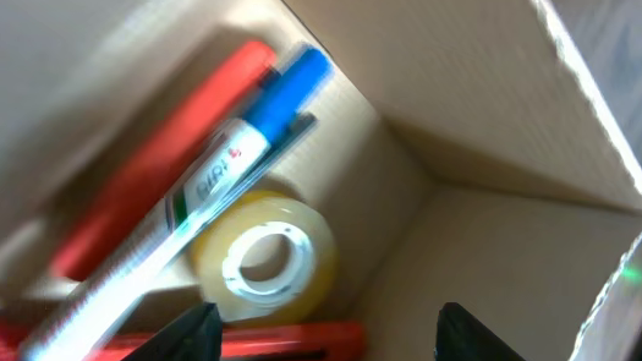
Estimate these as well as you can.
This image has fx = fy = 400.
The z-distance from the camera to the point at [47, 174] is 0.137m.
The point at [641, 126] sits 0.288m from the camera.
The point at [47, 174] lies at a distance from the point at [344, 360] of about 0.133m.
